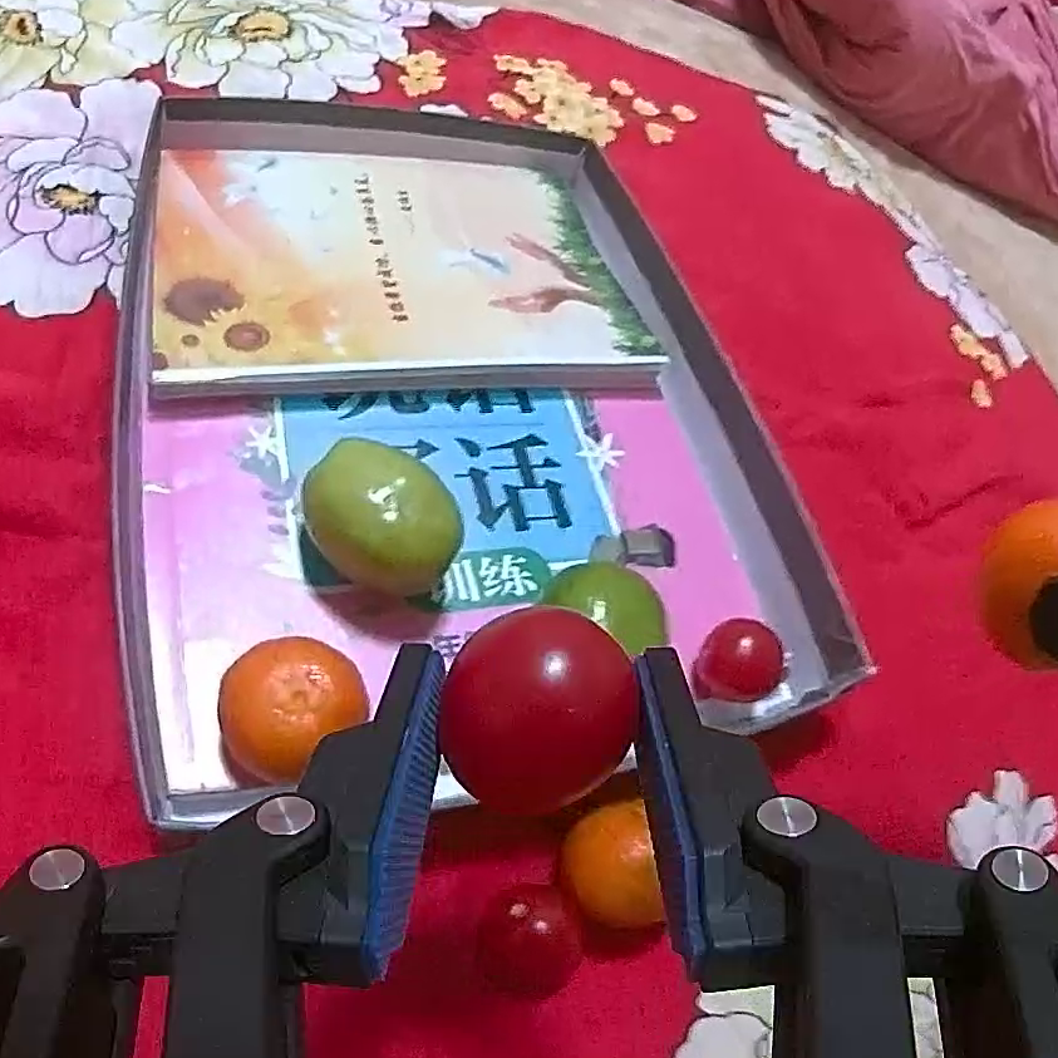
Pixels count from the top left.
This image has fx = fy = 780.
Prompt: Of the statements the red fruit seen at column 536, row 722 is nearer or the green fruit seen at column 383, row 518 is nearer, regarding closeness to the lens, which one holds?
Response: the red fruit is nearer

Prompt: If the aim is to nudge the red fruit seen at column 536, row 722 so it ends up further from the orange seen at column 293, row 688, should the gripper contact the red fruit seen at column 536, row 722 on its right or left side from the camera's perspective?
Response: left

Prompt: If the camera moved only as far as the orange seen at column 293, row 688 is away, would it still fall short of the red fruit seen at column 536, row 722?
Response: no

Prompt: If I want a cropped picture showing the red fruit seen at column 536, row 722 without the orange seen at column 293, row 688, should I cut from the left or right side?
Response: left

